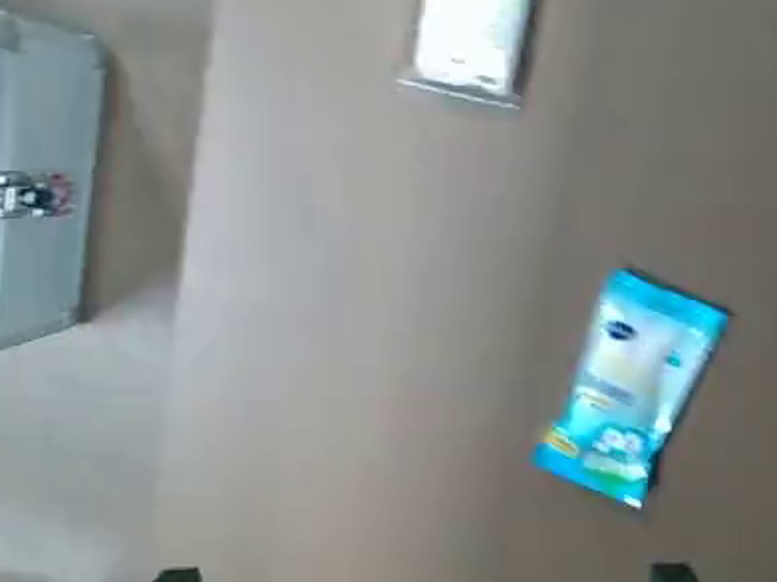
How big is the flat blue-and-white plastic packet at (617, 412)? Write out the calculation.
Physical size ≈ 17.9 cm
Edge pixels: (584, 488), (673, 286)
Size in pixels = √((673 − 584)² + (488 − 286)²) = 221 px
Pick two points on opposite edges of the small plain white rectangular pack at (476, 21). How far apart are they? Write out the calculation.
Physical size ≈ 8.9 cm
Edge pixels: (418, 9), (533, 33)
Size in pixels = √((533 − 418)² + (33 − 9)²) = 117 px
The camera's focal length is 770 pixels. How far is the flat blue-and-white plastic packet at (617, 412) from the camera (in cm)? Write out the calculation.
Depth = focal length × physical size / size in pixels = 770 × 17.9 / 221 = 62.4 cm
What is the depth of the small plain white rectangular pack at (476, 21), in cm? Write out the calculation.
Depth = focal length × physical size / size in pixels = 770 × 8.9 / 117 = 58.6 cm
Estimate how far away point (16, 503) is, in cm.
71.8
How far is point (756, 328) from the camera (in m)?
0.60
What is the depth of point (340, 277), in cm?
63.9
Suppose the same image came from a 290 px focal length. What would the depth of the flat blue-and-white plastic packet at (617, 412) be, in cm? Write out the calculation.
Depth = focal length × physical size / size in pixels = 290 × 17.9 / 221 = 23.5 cm
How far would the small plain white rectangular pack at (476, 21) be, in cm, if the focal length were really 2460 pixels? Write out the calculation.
Depth = focal length × physical size / size in pixels = 2460 × 8.9 / 117 = 187.1 cm
